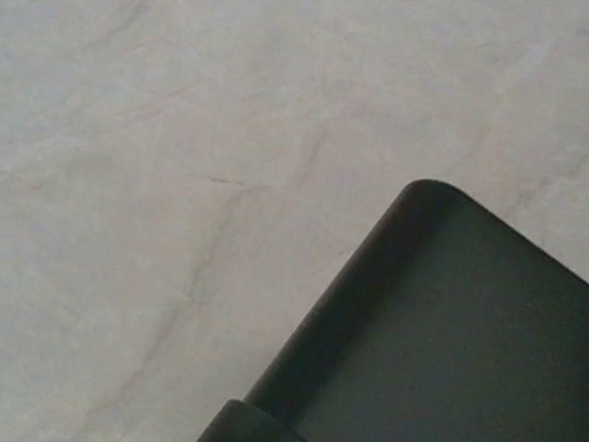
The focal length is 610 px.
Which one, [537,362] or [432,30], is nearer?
[537,362]

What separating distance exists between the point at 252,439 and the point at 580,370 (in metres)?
0.073

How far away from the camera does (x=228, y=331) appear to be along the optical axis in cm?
29.5

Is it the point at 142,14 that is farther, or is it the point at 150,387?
the point at 142,14

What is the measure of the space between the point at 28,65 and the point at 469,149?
0.826 ft

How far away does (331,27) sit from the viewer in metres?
0.383

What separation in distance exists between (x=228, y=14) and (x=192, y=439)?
244mm

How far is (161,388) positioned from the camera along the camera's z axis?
0.279m

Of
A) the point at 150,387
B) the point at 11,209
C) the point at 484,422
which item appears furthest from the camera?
the point at 11,209

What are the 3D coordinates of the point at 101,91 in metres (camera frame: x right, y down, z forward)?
(-0.104, -0.069, 0.338)

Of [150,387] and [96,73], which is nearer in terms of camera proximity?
[150,387]

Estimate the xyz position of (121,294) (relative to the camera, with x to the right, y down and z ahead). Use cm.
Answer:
(-8.4, 3.6, 29.4)

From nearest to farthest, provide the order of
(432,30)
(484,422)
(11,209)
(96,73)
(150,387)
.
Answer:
1. (484,422)
2. (150,387)
3. (11,209)
4. (96,73)
5. (432,30)

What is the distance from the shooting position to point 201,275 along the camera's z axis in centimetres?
30.5

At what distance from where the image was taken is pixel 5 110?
0.324m

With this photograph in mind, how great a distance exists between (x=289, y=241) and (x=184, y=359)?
8.1cm

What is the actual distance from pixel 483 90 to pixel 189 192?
0.639 ft

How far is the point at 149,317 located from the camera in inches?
11.50

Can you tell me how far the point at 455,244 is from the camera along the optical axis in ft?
0.449

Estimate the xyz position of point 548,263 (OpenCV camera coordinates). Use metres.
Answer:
(0.059, 0.010, 0.138)

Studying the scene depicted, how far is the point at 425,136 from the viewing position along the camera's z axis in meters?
0.361

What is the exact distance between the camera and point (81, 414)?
0.883 feet

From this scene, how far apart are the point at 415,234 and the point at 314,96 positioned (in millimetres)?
234
